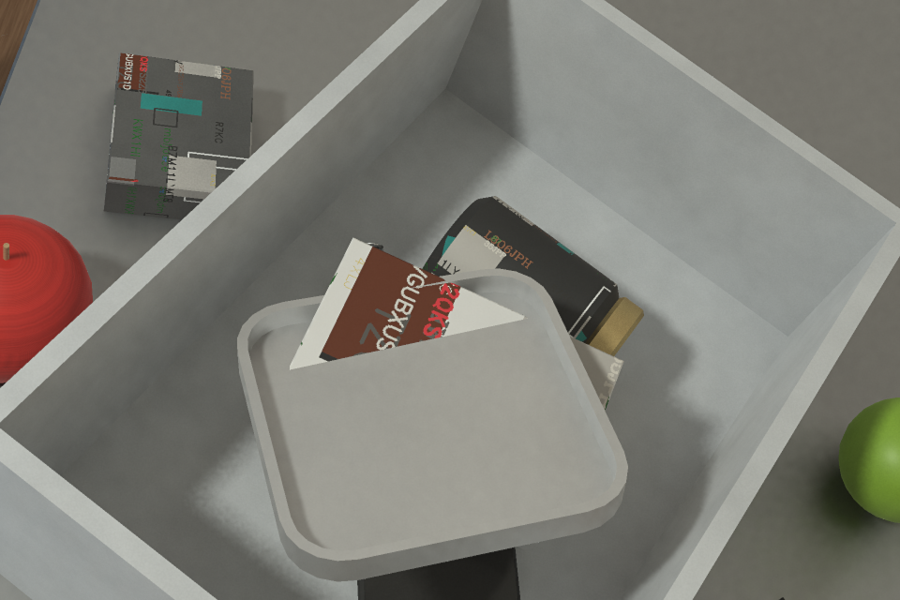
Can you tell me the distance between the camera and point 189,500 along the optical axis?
66.1 centimetres

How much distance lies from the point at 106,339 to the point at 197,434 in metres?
0.111

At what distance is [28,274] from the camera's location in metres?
0.623

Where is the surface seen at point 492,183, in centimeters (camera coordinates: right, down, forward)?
(2.4, -6.5, 80.2)

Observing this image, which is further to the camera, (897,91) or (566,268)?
(897,91)

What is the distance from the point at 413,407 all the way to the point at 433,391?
0.040ft

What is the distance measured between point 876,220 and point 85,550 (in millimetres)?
412

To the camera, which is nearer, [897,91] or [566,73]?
[566,73]

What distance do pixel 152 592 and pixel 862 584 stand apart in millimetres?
387

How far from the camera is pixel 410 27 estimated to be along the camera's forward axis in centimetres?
68.6

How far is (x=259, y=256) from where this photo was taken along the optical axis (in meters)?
0.706

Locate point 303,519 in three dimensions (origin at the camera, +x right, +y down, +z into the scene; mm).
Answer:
(-57, 85, 552)

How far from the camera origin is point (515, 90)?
31.34 inches

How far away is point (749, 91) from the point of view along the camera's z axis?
89.7cm

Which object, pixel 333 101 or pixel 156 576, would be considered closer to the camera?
pixel 156 576

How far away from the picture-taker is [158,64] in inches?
29.54

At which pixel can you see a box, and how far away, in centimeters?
[175,134], 73.1 centimeters

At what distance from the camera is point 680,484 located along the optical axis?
2.410ft
